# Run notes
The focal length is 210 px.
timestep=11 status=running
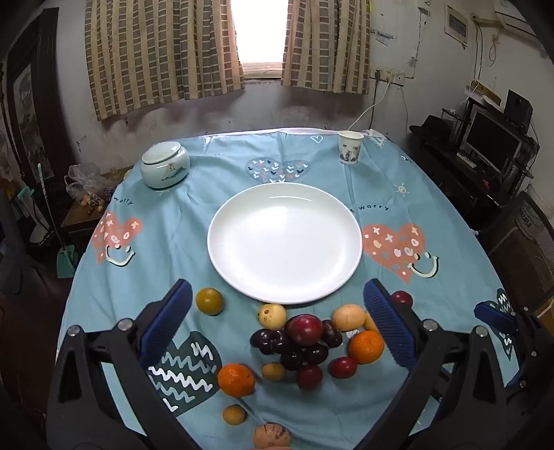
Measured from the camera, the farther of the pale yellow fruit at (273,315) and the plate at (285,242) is the plate.
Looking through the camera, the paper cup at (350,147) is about 52.5 cm away.
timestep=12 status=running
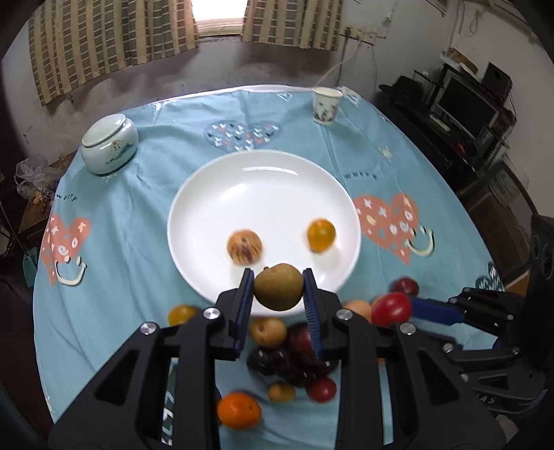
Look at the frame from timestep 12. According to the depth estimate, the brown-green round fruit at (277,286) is 10.6 cm from the camera.
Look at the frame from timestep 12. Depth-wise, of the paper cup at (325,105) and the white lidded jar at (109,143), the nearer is the white lidded jar.
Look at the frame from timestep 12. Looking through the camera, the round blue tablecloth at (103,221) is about 26.5 cm away.
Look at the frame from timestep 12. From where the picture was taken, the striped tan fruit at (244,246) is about 23.5 cm away.
